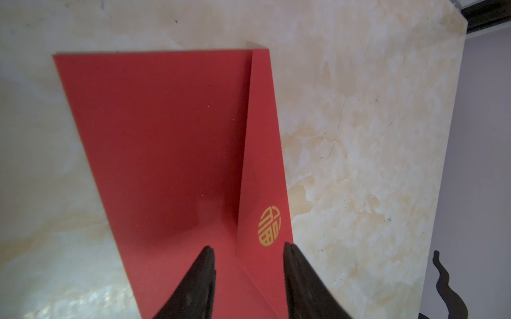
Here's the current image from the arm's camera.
1. If the hand keeps moving straight where it points, how far until the fingertips are level with the red envelope at x=174, y=115?
a: 22 millimetres
b: 38 millimetres
c: 68 millimetres
d: 12 millimetres
b
2. Tell me the sideways offset of the red envelope at x=174, y=115 relative to the end effector.
a: right 44 millimetres
b: left 44 millimetres
b
